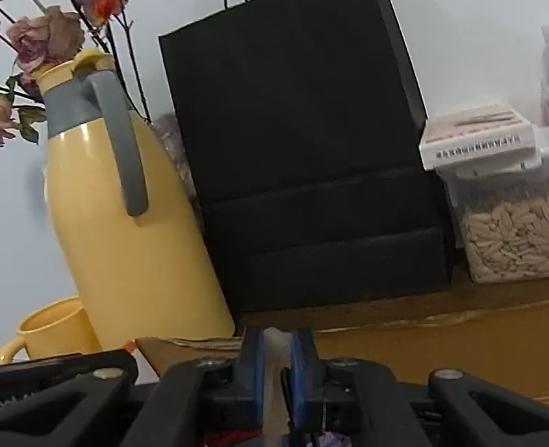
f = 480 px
From the viewpoint of this photo, the point at 312,367 is 0.099 meters away.
From the viewpoint of this photo, the point at 168,303 is 0.434 meters away.
Of the point at 88,243 and the point at 442,388, the one in front from the camera's view is the point at 442,388.
As far as I can tell, the point at 77,144 is 0.411 meters from the camera.
In this image, the depth of the point at 506,194 is roughly 0.393 meters.
As far as I can tell, the point at 214,315 is 0.471 meters from the camera.
